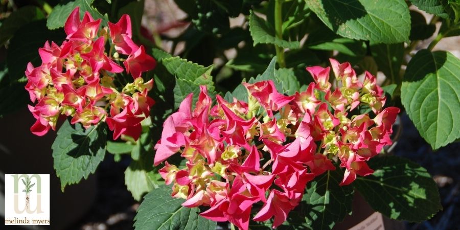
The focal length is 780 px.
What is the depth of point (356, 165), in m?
0.716
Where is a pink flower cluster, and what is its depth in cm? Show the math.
Position in the image: (91, 78)
Edges: (25, 89), (154, 66)
Apparent size = √((154 - 25)² + (89 - 66)²) = 131 px
Actual size ≈ 12.4 cm
Distance from the camera = focal length × actual size / apparent size = 780 × 12.4 / 131 = 73.8 cm
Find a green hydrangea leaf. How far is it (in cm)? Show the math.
Position in the image: (400, 189)
Edges: (357, 177), (441, 208)
Apparent size = √((441 - 357)² + (208 - 177)²) = 90 px
Actual size ≈ 9.5 cm
Distance from the camera = focal length × actual size / apparent size = 780 × 9.5 / 90 = 82.3 cm
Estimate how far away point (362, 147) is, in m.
0.712
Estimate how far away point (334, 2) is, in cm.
80.3
